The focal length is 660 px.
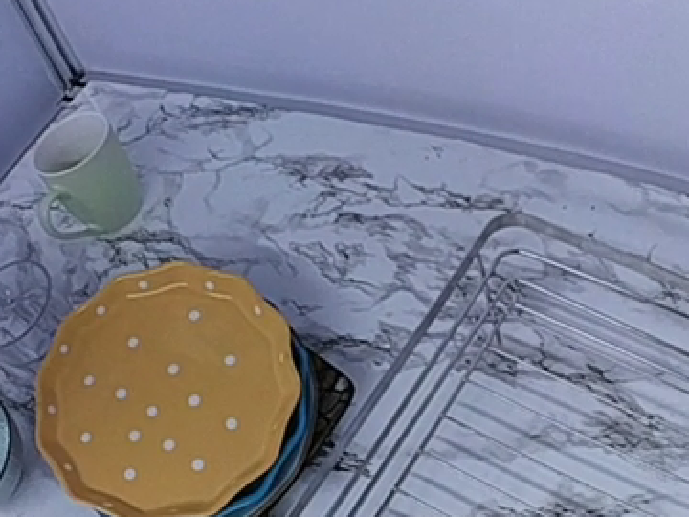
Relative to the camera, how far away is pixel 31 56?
0.796 m

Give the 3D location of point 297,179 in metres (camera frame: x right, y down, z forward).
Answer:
(-0.044, -0.075, 0.621)

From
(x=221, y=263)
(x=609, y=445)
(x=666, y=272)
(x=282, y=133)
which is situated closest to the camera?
(x=609, y=445)

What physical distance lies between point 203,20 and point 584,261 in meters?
0.461

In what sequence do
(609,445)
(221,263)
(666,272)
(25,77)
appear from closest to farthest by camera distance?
(609,445), (666,272), (221,263), (25,77)

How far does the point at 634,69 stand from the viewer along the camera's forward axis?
48.9 centimetres

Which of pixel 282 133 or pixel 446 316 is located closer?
pixel 446 316

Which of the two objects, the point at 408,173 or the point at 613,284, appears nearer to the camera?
the point at 613,284

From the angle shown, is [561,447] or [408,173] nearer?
[561,447]

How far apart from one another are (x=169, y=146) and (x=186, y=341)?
29.3cm

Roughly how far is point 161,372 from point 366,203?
0.781 feet

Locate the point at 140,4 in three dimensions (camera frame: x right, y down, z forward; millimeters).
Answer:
(-233, -288, 690)

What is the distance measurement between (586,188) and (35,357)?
0.517 metres

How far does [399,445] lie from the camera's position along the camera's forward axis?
0.450 meters

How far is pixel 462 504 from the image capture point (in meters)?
0.417

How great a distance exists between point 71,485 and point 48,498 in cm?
9.8

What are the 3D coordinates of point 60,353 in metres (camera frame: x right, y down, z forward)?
(-0.212, 0.071, 0.459)

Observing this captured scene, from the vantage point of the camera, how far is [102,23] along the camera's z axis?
0.746m

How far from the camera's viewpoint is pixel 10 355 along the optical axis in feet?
1.842

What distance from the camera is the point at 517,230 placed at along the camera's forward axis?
53.8 centimetres

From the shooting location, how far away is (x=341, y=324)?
0.518 meters

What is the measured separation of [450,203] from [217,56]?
327 millimetres

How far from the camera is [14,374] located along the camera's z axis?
54.7cm
